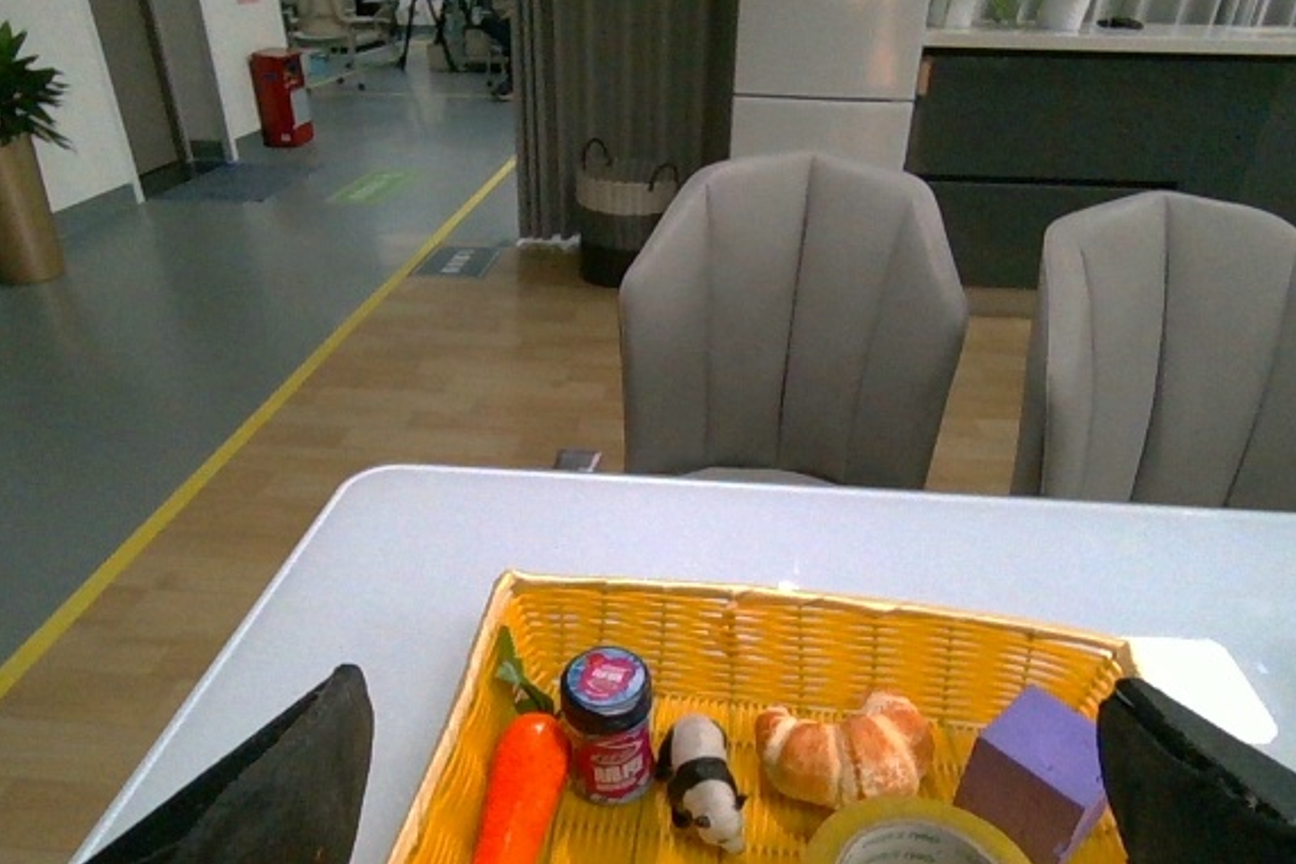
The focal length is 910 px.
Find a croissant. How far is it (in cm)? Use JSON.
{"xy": [868, 756], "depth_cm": 46.5}
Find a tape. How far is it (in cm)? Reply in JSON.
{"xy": [933, 846], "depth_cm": 43.3}
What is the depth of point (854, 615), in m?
0.548
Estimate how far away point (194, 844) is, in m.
0.071
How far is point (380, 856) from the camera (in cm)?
47.5
